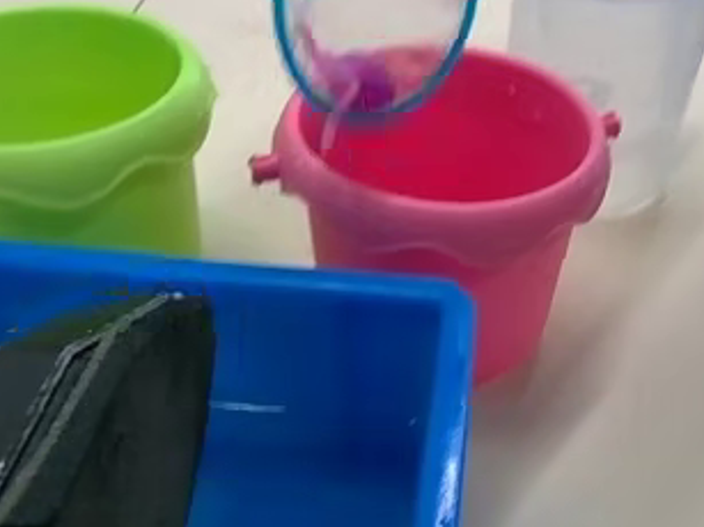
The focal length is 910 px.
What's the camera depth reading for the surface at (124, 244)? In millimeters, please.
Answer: 315 millimetres
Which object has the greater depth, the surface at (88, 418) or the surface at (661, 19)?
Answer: the surface at (661, 19)
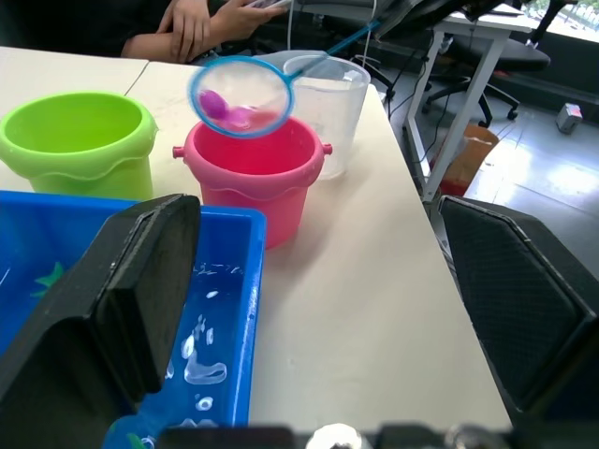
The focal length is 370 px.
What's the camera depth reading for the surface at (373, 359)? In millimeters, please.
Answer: 265 millimetres
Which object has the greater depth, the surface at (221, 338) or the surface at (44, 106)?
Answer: the surface at (44, 106)
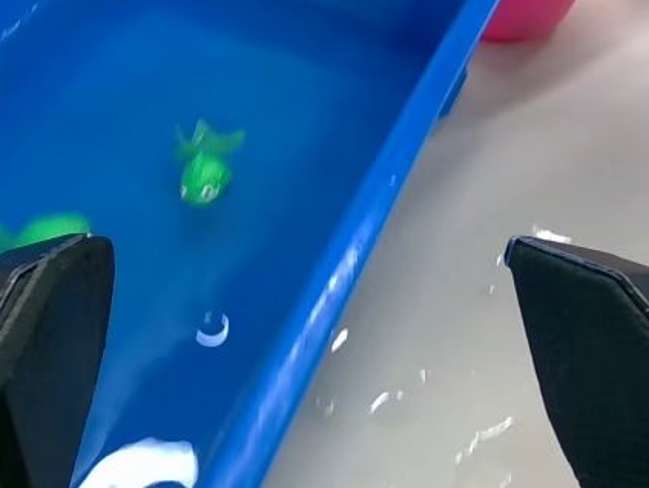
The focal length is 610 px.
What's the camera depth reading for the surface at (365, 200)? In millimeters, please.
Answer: 160 millimetres
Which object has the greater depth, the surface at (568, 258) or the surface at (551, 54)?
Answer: the surface at (551, 54)
